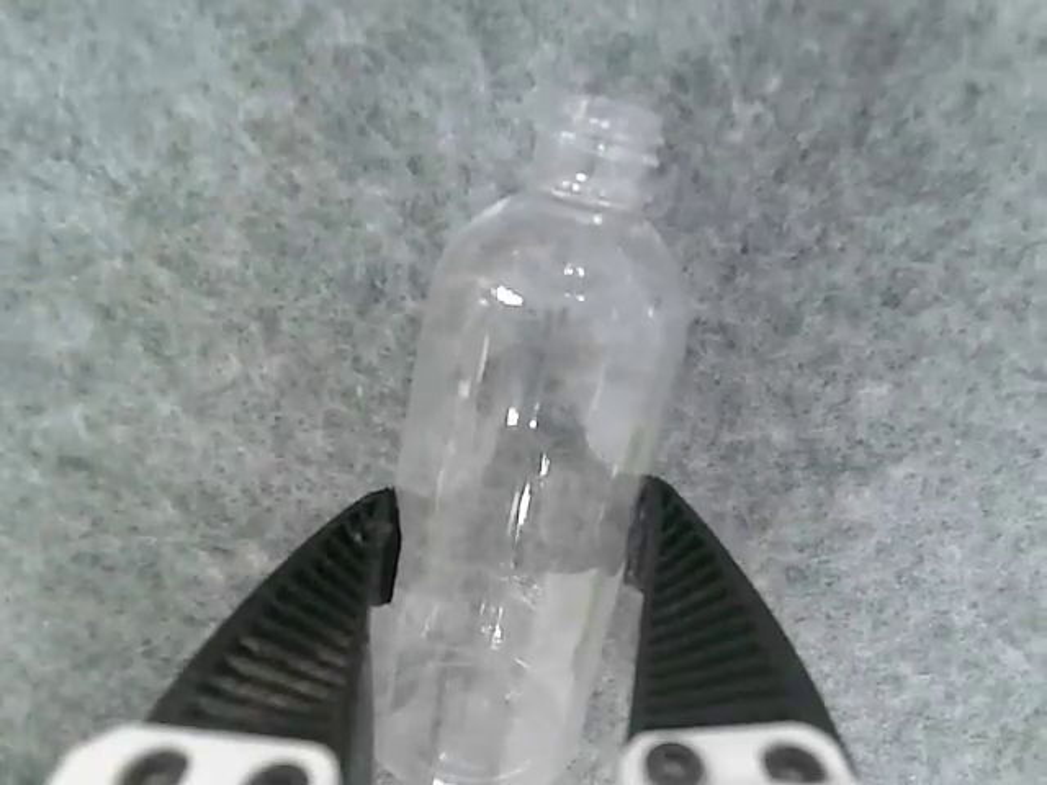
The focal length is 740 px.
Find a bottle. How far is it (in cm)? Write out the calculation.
Position in the image: (550, 344)
Endpoints: (406, 421), (647, 469)
Size in pixels = sqrt((647 - 406)^2 + (469 - 421)^2) = 246 px
Physical size: about 4.7 cm
Distance = focal length * physical size / size in pixels = 740 * 4.7 / 246 = 14.1 cm
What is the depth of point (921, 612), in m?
0.168
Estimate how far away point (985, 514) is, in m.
0.162
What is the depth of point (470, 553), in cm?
14.2
